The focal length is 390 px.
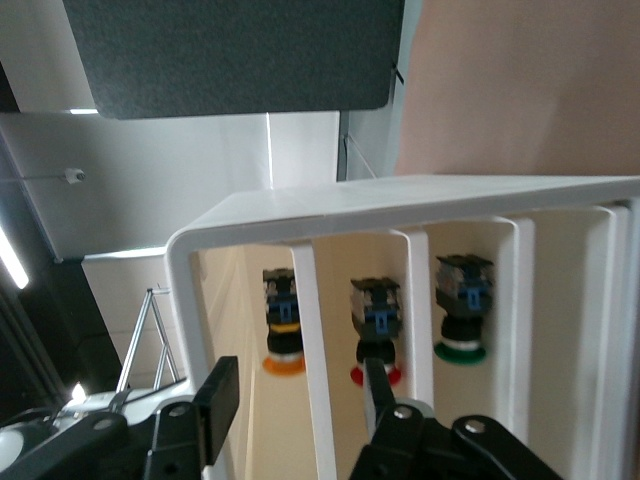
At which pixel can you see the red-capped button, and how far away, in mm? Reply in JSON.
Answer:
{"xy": [377, 341], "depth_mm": 281}

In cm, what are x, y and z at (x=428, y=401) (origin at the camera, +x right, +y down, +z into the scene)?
(6.7, 10.0, 24.5)

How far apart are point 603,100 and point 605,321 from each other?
0.513 feet

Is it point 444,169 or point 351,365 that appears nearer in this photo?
point 351,365

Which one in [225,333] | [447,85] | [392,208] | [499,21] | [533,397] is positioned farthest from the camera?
[447,85]

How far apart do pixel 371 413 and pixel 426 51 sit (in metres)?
0.547

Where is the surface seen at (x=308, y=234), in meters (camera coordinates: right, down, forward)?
(-0.008, -0.005, 0.203)

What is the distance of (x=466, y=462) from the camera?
10.2cm

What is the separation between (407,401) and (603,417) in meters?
0.232

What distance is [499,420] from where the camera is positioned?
0.277 m

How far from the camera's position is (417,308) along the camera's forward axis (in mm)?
232

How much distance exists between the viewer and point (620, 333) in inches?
10.01

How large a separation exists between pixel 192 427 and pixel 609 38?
34.5 centimetres

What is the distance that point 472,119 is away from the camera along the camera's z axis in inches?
17.48

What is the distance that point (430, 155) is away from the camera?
56.2cm

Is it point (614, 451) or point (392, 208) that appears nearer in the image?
point (392, 208)

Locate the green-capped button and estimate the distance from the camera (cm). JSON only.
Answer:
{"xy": [462, 320], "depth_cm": 28.3}

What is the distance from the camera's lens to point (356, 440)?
309 mm

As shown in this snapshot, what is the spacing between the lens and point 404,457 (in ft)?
0.290
